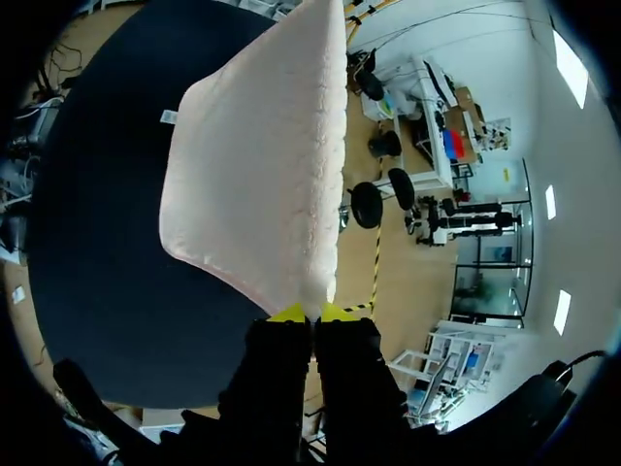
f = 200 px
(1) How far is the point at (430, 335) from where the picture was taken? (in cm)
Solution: 280.0
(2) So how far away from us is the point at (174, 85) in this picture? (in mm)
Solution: 284
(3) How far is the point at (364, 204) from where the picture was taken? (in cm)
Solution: 122.5
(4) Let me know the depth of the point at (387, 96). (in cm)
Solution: 165.4
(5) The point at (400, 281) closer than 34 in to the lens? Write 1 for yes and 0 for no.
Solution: 0
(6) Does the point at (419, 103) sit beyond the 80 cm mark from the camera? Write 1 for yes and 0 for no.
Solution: 1
